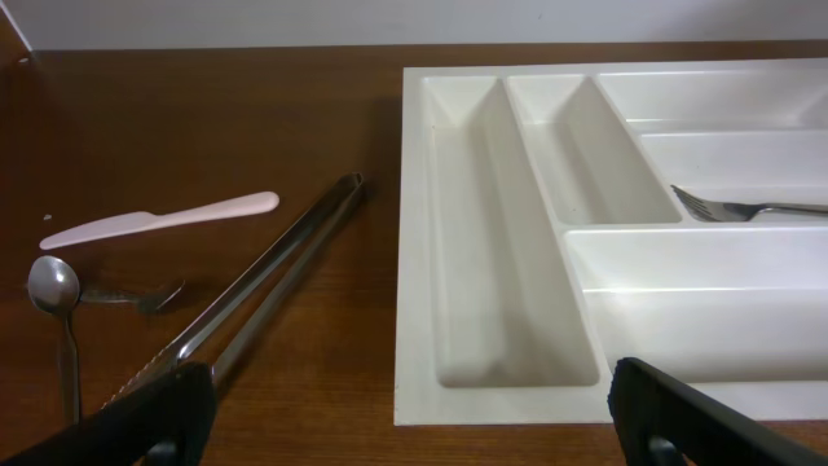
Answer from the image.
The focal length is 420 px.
The forward offset of the fork at (712, 211) from the gripper's fingertips along the approach axis is 9 inches.
The sideways correction needed to align the end effector with the fork at (712, 211) is 9 inches right.
The side of the gripper that the metal spoon at (53, 278) is on is the left.
